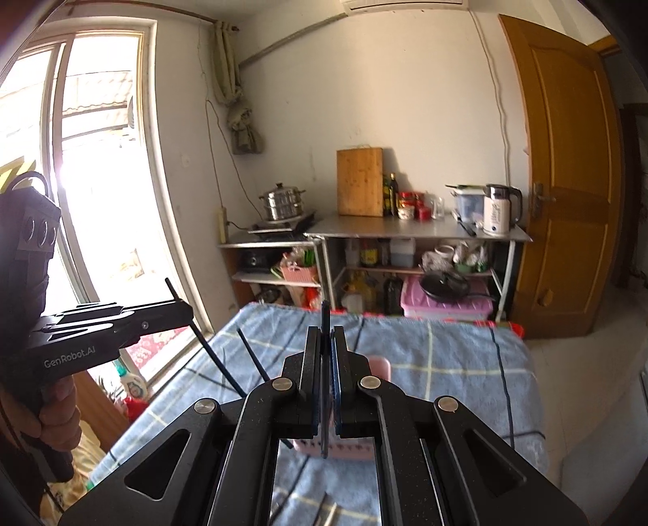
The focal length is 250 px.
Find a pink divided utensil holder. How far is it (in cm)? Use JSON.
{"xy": [300, 274], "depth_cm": 145.7}
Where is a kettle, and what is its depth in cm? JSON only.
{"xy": [498, 221], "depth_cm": 93.5}
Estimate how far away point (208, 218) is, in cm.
147.4
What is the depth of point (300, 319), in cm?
66.5
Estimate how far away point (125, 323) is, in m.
0.111
